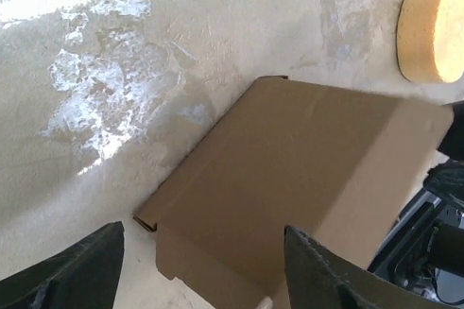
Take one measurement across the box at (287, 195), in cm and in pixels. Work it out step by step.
Actual size ≈ 13.6 cm
Edges: (203, 296), (374, 93)
Size in pixels = √((374 - 203)² + (296 - 93)²) = 265 px
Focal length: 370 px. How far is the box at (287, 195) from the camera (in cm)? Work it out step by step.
Depth = focal length × actual size / size in pixels = 370 × 13.6 / 265 = 19.0 cm
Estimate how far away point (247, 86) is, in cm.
26.1
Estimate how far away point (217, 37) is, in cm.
23.7
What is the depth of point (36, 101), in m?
0.178
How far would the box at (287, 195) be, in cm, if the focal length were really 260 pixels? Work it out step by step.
Depth = focal length × actual size / size in pixels = 260 × 13.6 / 265 = 13.3 cm
